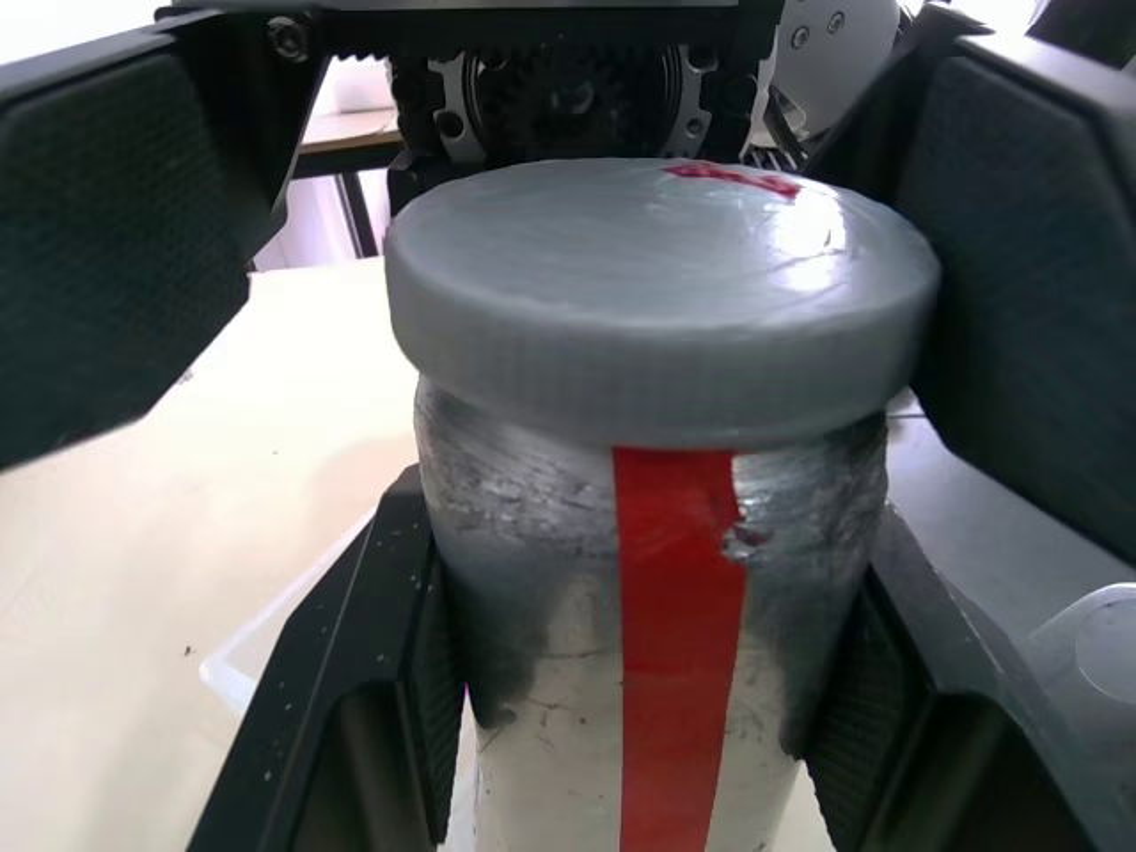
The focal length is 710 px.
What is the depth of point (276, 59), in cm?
9.1
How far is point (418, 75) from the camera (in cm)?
10.8
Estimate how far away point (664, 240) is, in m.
0.062
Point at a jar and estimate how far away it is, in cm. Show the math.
Pixel: (657, 657)
Endpoints: (428, 505), (883, 505)
Apparent size = 883 - 428 = 455 px
Actual size: about 4.2 cm
Depth = focal length * actual size / apparent size = 710 * 4.2 / 455 = 6.6 cm
